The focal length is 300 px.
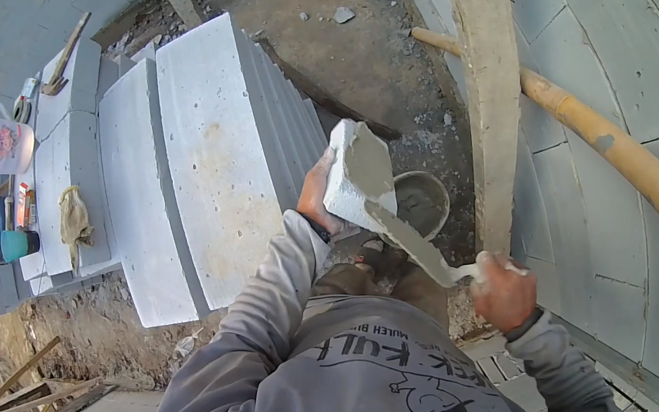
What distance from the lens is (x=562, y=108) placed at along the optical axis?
401mm

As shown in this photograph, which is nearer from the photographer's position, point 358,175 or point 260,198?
point 358,175

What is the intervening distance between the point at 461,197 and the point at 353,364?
1124mm

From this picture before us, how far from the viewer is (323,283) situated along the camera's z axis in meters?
0.606

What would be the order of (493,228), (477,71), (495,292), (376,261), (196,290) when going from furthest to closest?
(376,261) → (493,228) → (196,290) → (477,71) → (495,292)

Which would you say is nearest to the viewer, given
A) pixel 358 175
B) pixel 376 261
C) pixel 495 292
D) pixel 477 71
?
pixel 495 292

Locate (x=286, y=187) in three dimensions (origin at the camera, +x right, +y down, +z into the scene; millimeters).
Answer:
(-83, -36, 574)

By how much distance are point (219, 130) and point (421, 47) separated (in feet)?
3.798

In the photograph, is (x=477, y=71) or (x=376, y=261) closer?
(x=477, y=71)

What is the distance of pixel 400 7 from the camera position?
1.282 metres

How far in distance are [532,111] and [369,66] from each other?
837 millimetres

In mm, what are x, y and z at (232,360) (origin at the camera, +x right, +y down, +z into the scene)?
(-102, 159, 273)

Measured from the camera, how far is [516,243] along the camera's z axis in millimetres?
982

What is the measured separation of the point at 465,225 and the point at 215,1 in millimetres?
1898

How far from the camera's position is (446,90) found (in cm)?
122.3

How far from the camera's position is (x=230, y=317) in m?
0.343

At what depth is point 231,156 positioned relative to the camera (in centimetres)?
52.5

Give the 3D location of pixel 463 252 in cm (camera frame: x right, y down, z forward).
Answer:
(59.7, 20.6, 124.7)

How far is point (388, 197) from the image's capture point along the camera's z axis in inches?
17.15

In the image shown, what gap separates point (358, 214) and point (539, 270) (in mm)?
826

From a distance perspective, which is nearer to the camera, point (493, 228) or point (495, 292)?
point (495, 292)

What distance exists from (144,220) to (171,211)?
81 mm

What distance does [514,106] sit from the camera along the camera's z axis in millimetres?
514
